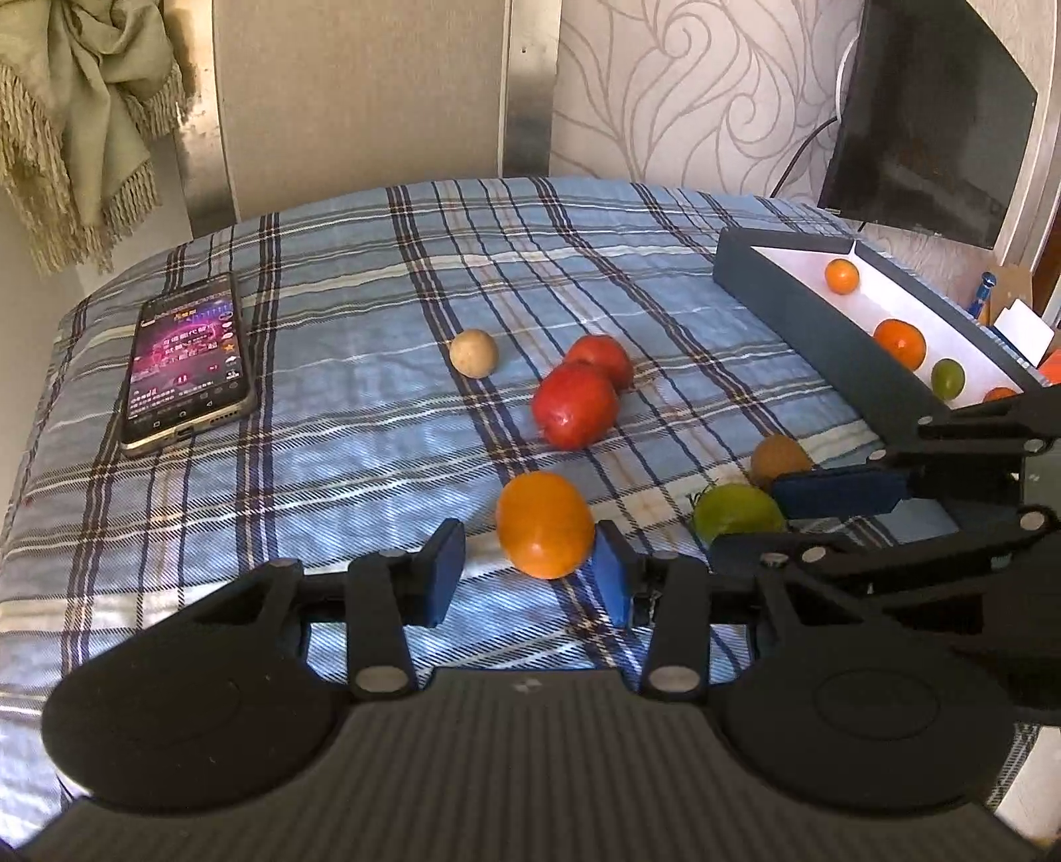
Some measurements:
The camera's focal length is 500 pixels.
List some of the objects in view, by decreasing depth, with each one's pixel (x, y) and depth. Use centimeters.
- green fruit: [947, 376]; 23.4 cm
- beige round fruit: [474, 353]; 22.7 cm
- smartphone: [189, 372]; 21.5 cm
- red tomato: [603, 353]; 21.5 cm
- red tomato: [574, 406]; 19.0 cm
- brown round fruit: [776, 455]; 18.3 cm
- green fruit: [730, 508]; 16.2 cm

